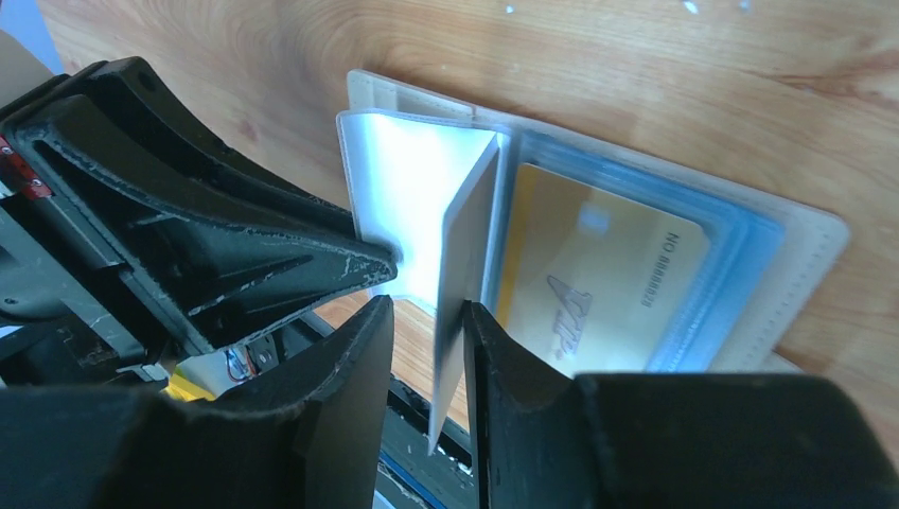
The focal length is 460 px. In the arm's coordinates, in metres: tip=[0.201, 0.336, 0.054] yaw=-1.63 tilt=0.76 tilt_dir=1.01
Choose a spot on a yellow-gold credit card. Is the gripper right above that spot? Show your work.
Yellow-gold credit card: pixel (599, 286)
Spot straight below the gripper: (478, 270)
Error right in the image ≈ 0.043 m
Error up in the image ≈ 0.011 m, ignoring height (the point only appears below the landing spot because of the viewpoint)
Image right, in the arm's axes = (cos(yaw), sin(yaw)) = (cos(-1.63), sin(-1.63)) = (-0.059, -0.998)
Image up, in the arm's axes = (-sin(yaw), cos(yaw)) = (0.998, -0.059)
Move = error right × image right + error up × image up = 0.043 × (-0.059, -0.998) + 0.011 × (0.998, -0.059) = (0.008, -0.044) m
Target = tip + move = (0.201, 0.336) + (0.008, -0.044) = (0.209, 0.292) m
Length of the move = √(0.008² + (-0.044)²) = 0.045 m
Lined up (within 0.02 m)? 0.045 ≥ 0.02, so no
